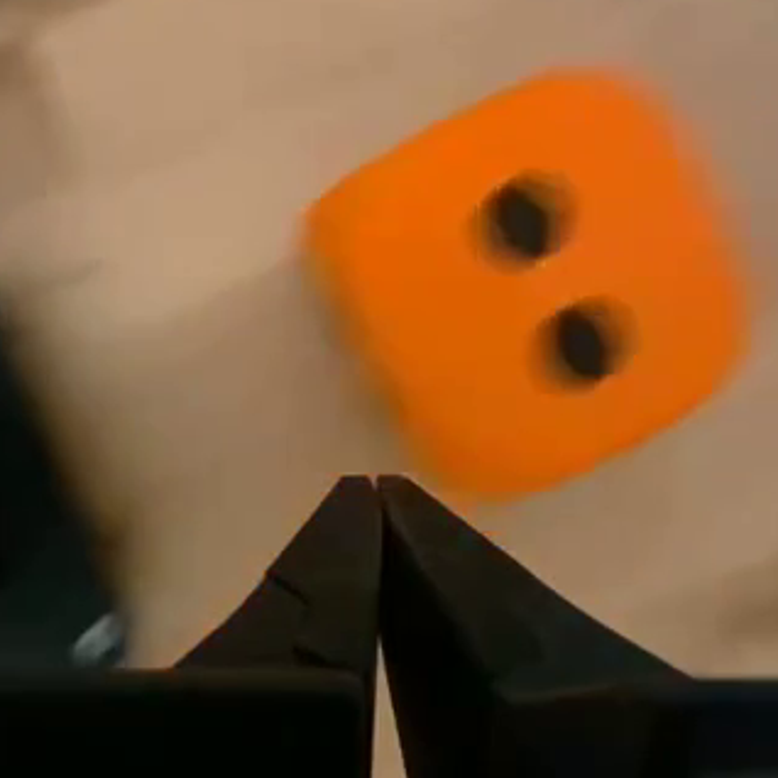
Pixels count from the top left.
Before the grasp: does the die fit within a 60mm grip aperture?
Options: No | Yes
No
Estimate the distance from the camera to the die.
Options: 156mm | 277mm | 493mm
156mm
